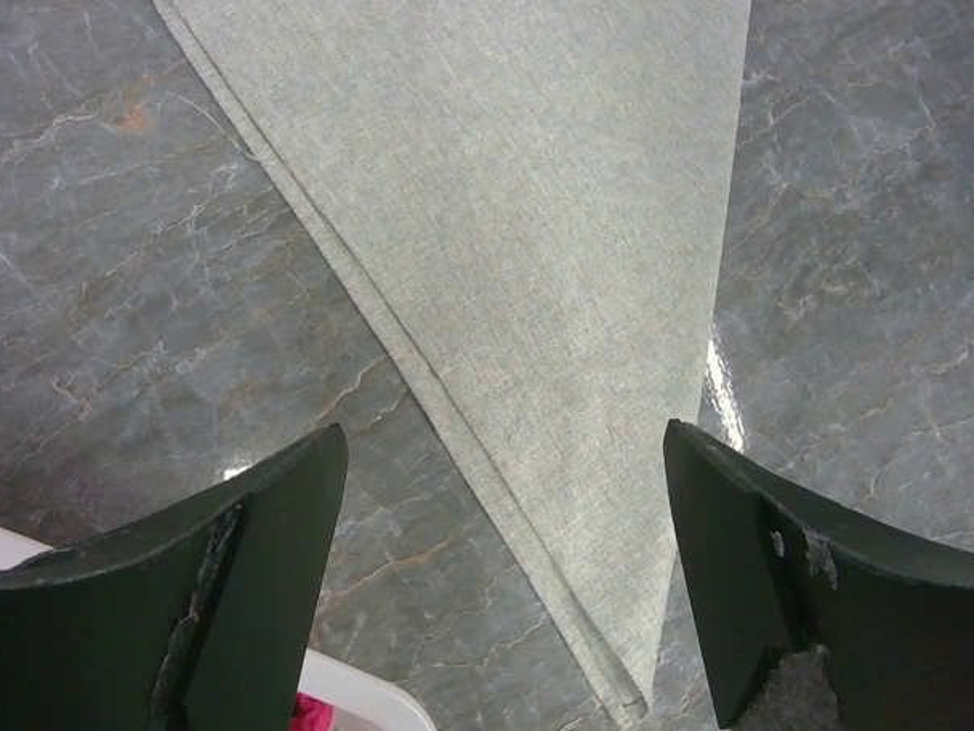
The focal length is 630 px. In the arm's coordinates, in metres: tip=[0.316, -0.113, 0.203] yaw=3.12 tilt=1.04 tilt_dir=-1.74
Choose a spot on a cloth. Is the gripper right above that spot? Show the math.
Cloth: pixel (499, 151)
Going straight down, the gripper lands at: (419, 446)
Offset right in the image ≈ 0.041 m
Offset up in the image ≈ 0.168 m
Image right, in the arm's axes = (cos(yaw), sin(yaw)) = (cos(3.12), sin(3.12)) = (-1.000, 0.022)
Image up, in the arm's axes = (-sin(yaw), cos(yaw)) = (-0.022, -1.000)
Move = offset right · image right + offset up · image up = 0.041 · (-1.000, 0.022) + 0.168 · (-0.022, -1.000) = (-0.045, -0.167) m
New position = tip + move = (0.316, -0.113) + (-0.045, -0.167) = (0.271, -0.280) m
Length of the move = √((-0.045)² + (-0.167)²) = 0.173 m
Lined up (within 0.02 m)? 0.173 ≥ 0.02, so no
